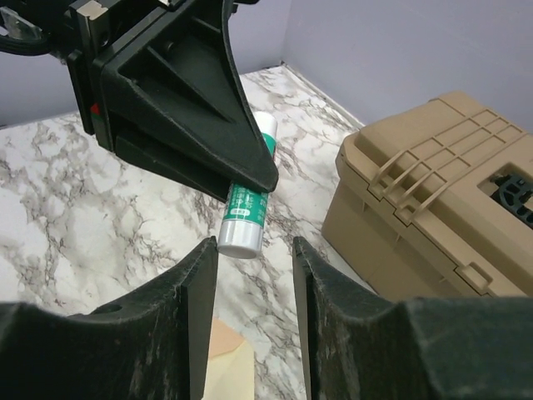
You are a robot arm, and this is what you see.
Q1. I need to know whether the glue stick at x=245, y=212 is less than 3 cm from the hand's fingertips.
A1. Yes

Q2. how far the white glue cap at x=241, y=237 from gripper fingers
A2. 0.012 m

